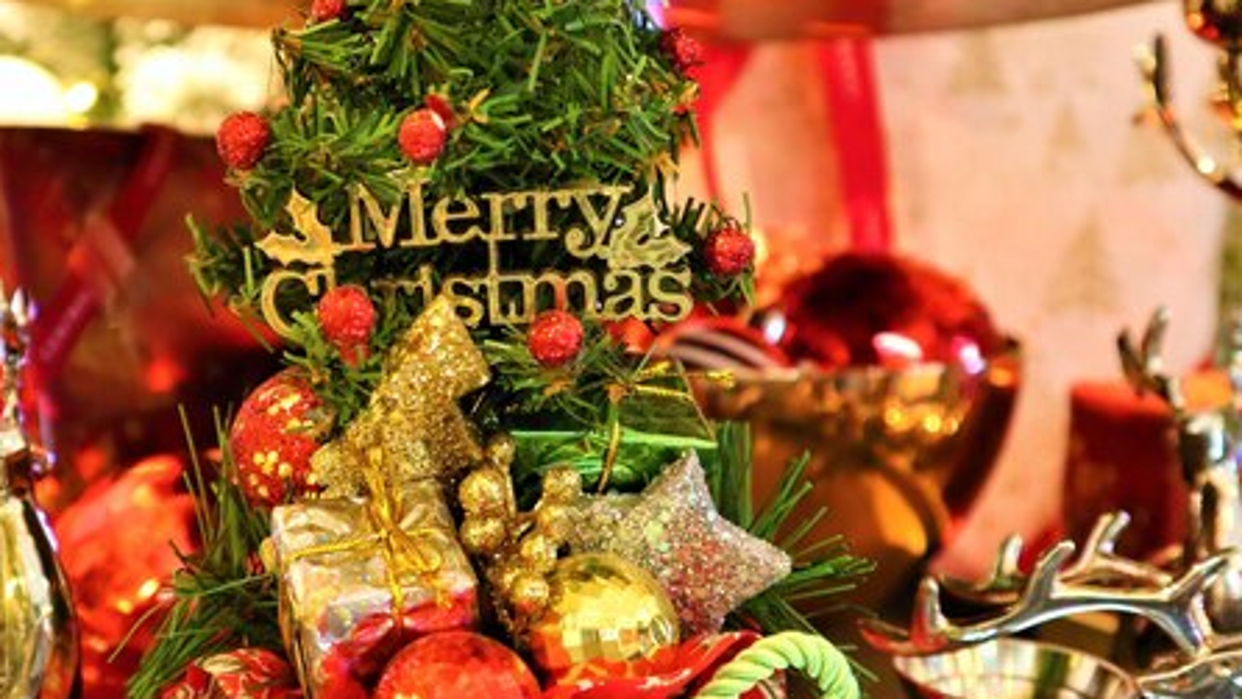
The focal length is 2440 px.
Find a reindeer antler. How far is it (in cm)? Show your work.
Location: (1059, 605)
Endpoints: (861, 627), (1226, 566)
Apparent size = √((1226 − 861)² + (627 − 566)²) = 370 px
Physical size ≈ 10.5 cm
Distance from the camera = focal length × physical size / apparent size = 2440 × 10.5 / 370 = 69.2 cm
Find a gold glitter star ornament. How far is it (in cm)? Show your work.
Location: (686, 544)
Endpoints: (605, 497), (761, 591)
Apparent size = √((761 − 605)² + (591 − 497)²) = 182 px
Physical size ≈ 4.8 cm
Distance from the camera = focal length × physical size / apparent size = 2440 × 4.8 / 182 = 64.4 cm
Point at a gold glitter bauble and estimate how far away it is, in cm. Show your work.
Location: (600, 614)
Endpoints: (527, 636), (669, 597)
Apparent size = √((669 − 527)² + (636 − 597)²) = 147 px
Physical size ≈ 3.6 cm
Distance from the camera = focal length × physical size / apparent size = 2440 × 3.6 / 147 = 59.8 cm
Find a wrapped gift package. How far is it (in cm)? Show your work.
Location: (73, 285)
Endpoints: (18, 129), (90, 480)
Apparent size = √((90 − 18)² + (480 − 129)²) = 358 px
Physical size ≈ 13.3 cm
Distance from the camera = focal length × physical size / apparent size = 2440 × 13.3 / 358 = 90.6 cm
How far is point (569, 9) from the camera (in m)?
0.629
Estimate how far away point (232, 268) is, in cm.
68.2
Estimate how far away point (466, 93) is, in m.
0.633
